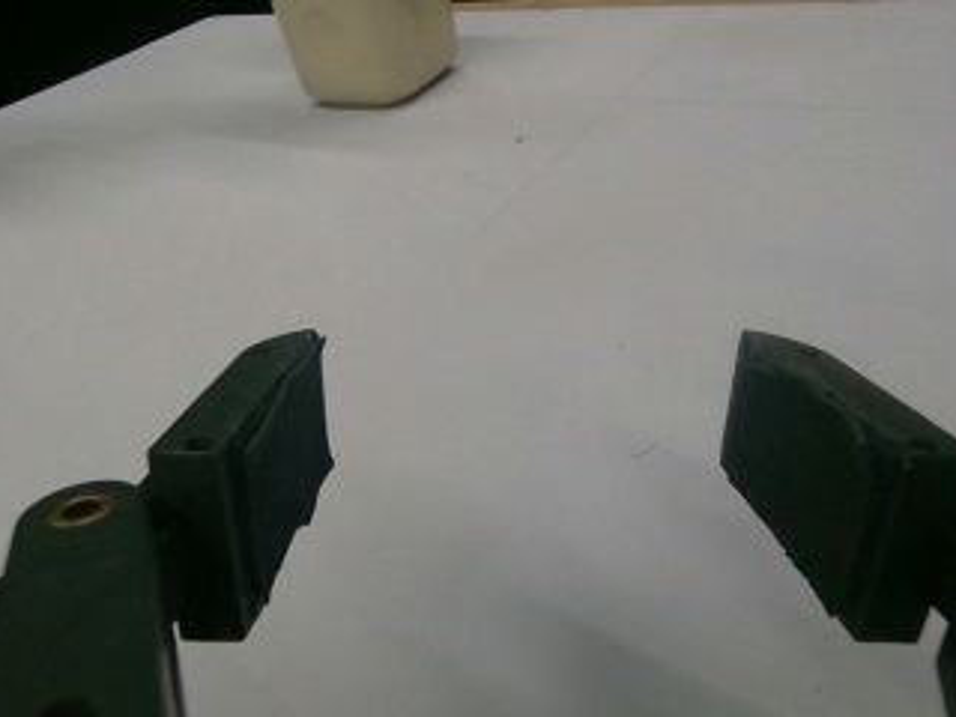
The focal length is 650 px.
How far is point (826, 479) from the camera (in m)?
0.08
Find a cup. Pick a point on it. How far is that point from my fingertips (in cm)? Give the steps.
Where the fingertips would meet: at (525, 396), depth ≈ 11.2 cm
Cup: at (362, 46), depth ≈ 34.3 cm
Forward = object depth − fingertip depth = 34.3 − 11.2 = 23.1 cm
Right of the fingertips ≈ -6.8 cm
Down from the fingertips ≈ -17.2 cm
Distance = √(forward² + right² + down²) = √(23.1² + (-6.8)² + (-17.2)²) = 29.6 cm
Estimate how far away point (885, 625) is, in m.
0.07
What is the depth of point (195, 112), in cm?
43.0
